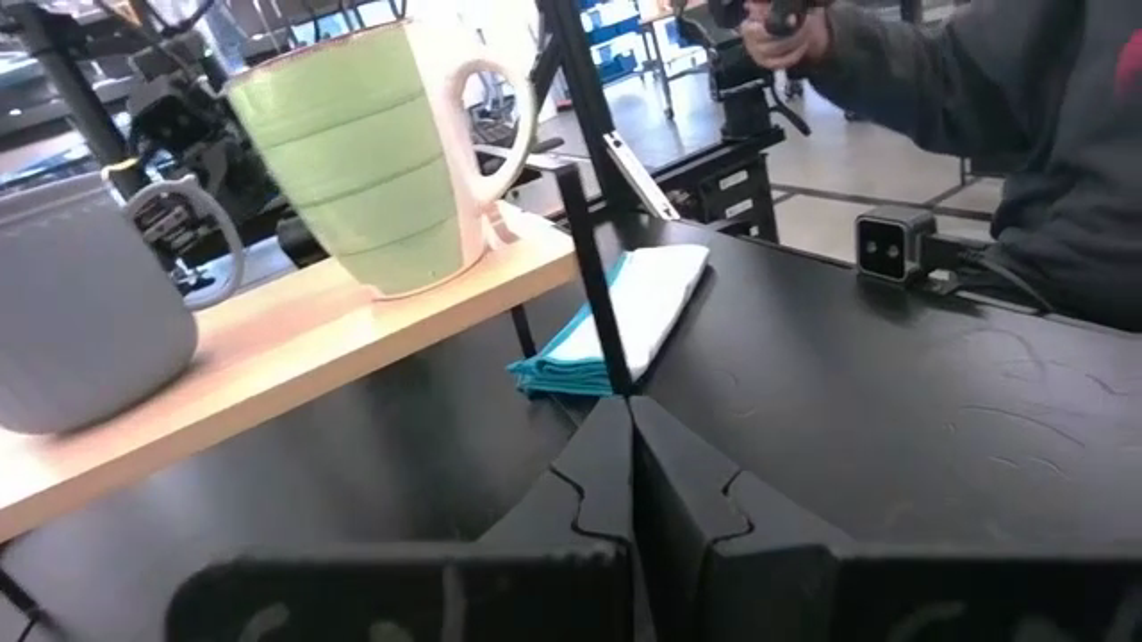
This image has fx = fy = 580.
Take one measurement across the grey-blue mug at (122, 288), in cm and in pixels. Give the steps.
Actual span ≈ 9.1 cm
Endpoints: (122, 202), (122, 411)
Apparent span = 411 - 202 = 209 px
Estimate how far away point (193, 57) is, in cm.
50.5
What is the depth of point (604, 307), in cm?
25.3
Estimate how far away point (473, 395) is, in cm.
47.2
